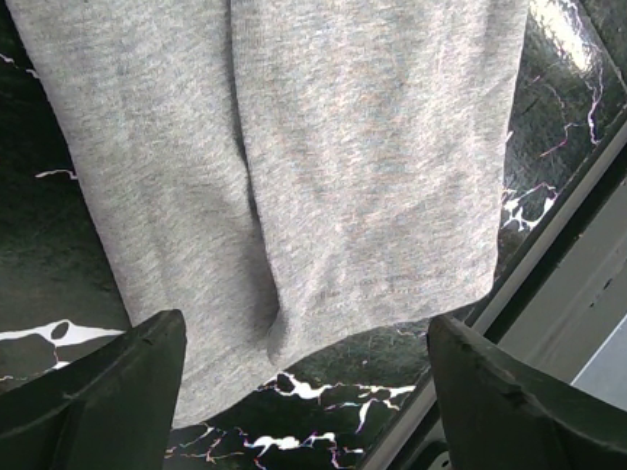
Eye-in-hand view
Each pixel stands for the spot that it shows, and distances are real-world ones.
The estimated distance from the spot at pixel (591, 50) to the spot at pixel (193, 67) is 18.7 cm.
The depth of the spot at pixel (473, 295) is 25.8 cm.
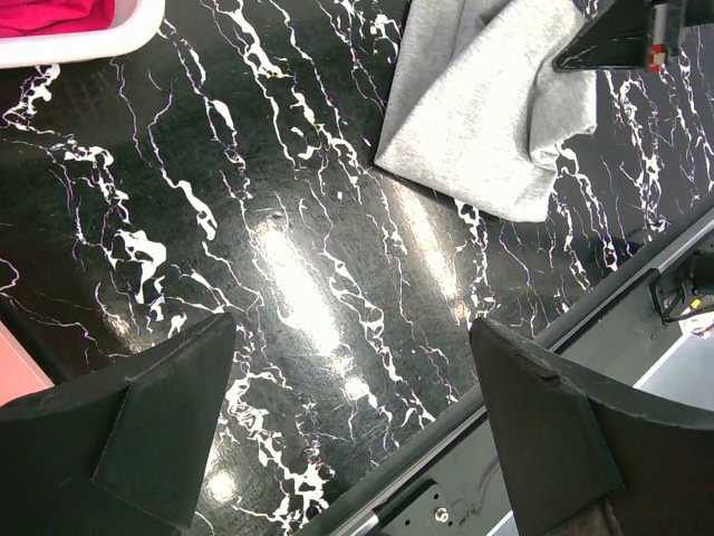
The estimated distance from the spot at pixel (462, 374) to the spot at pixel (358, 322) is 14.3 cm.
The depth of the spot at pixel (359, 283) is 42.1 cm.
